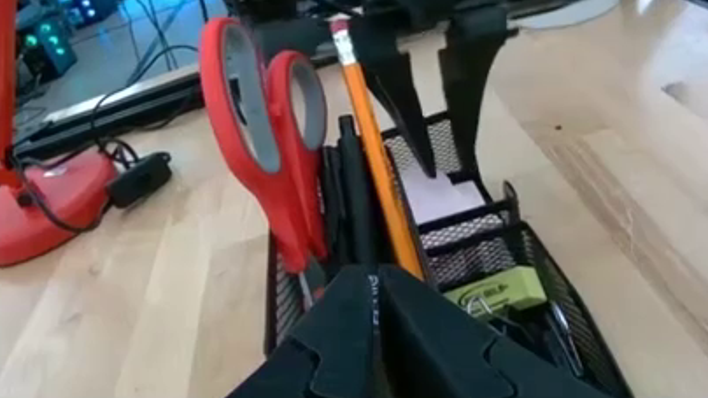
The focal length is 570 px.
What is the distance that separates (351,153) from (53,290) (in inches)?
12.03

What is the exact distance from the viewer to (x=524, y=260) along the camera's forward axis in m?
0.272

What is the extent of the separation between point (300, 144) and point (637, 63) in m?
0.327

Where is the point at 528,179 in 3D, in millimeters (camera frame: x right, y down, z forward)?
(107, -12, 358)

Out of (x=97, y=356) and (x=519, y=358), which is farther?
(x=97, y=356)

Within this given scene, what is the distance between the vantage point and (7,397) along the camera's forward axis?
0.331 m

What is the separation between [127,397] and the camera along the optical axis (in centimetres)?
30.4

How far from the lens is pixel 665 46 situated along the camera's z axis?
0.442 m

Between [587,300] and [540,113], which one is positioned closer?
[587,300]

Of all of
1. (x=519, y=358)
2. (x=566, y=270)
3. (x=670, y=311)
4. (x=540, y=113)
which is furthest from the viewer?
(x=540, y=113)

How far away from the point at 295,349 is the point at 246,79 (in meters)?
0.148

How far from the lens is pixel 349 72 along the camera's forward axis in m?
0.217

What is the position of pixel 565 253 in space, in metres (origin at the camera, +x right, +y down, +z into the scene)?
(0.108, 0.028, 0.301)

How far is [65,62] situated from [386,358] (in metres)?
4.877

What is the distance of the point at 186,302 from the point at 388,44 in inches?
7.92

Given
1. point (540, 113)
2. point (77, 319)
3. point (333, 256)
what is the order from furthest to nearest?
point (540, 113) > point (77, 319) > point (333, 256)

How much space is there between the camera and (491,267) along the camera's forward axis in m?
0.273

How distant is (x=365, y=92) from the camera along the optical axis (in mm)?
217

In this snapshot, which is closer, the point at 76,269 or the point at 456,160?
the point at 456,160

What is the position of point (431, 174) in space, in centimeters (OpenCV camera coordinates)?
(4.4, -1.4, 32.6)

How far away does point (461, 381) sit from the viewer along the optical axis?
0.065 m

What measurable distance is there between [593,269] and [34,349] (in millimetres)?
342

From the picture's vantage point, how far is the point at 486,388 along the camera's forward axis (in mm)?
63
